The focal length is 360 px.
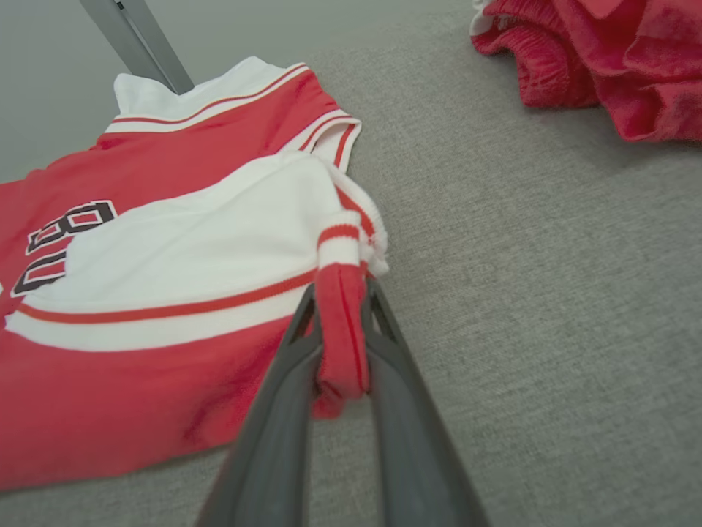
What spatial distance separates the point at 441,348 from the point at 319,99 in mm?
163

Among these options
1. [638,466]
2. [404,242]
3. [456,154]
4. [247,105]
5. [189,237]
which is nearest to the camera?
[638,466]

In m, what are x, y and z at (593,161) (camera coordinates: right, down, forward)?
(0.102, -0.043, 0.156)

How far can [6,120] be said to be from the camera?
20.79 inches

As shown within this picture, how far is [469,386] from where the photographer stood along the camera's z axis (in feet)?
0.39

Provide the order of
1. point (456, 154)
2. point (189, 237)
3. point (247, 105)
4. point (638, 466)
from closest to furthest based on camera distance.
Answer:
point (638, 466) → point (189, 237) → point (456, 154) → point (247, 105)

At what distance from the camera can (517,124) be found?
17.7 cm

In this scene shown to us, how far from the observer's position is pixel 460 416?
4.48 inches

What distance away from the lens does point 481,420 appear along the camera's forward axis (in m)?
0.11

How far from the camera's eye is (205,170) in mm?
197

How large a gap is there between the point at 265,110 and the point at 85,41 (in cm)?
47.5

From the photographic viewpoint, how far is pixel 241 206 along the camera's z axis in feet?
0.41

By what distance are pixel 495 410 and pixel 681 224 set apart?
3.85 inches

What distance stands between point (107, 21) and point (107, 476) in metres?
0.60

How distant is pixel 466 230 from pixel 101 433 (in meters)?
0.15

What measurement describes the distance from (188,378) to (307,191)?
0.223 ft

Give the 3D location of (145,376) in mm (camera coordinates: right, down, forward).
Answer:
(-63, 35, 107)

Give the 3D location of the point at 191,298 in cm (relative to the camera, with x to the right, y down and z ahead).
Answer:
(-5.3, 1.2, 11.6)

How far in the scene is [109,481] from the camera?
122 millimetres

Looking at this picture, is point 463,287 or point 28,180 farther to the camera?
point 28,180

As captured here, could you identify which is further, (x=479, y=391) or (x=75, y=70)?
(x=75, y=70)

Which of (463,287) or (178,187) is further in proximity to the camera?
(178,187)

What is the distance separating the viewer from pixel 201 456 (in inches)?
4.73
